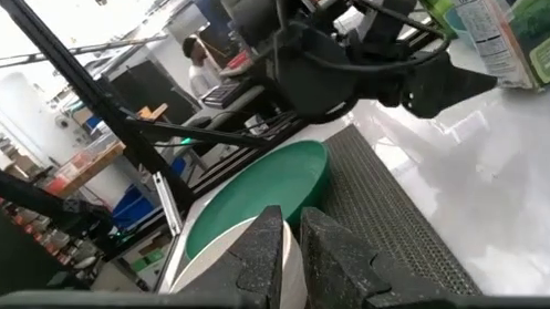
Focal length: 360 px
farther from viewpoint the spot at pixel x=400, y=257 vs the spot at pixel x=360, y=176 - the spot at pixel x=360, y=176
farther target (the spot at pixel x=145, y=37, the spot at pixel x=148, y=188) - the spot at pixel x=145, y=37
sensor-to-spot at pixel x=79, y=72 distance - 73.8 cm
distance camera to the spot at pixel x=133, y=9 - 486.0 cm
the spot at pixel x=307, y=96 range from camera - 31.0 cm
